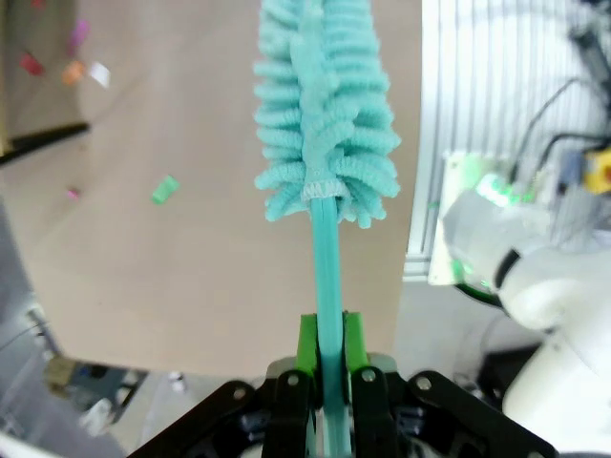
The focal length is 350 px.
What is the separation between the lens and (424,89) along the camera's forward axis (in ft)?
1.58

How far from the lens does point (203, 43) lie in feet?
1.07

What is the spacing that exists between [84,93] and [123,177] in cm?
12.2

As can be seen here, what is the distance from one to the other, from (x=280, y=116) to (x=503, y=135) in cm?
52.2

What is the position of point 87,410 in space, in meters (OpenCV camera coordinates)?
(-1.149, 0.916, 1.374)

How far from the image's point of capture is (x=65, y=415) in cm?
207.0

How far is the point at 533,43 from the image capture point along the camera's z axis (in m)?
0.43

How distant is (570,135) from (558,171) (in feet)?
0.24

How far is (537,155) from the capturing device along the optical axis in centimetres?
50.9

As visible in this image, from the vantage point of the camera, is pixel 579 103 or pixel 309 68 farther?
pixel 579 103

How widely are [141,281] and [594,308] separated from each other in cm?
55.3

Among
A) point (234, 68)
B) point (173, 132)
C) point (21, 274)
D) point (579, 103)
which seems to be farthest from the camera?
point (21, 274)

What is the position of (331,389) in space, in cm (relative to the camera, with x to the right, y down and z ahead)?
(0.9, 6.1, 12.6)

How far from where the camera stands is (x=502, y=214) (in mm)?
450

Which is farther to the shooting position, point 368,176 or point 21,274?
point 21,274

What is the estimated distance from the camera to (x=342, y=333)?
133mm

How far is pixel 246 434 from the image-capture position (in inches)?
3.93

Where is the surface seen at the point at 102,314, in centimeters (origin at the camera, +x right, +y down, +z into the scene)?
(-32.8, 12.7, 47.6)

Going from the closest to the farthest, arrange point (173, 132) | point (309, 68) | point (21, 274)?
1. point (309, 68)
2. point (173, 132)
3. point (21, 274)

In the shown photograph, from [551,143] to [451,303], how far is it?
1.19 metres

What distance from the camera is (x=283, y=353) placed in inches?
20.10

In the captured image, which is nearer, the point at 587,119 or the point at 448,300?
the point at 587,119

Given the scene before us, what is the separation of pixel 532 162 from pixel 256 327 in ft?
1.75
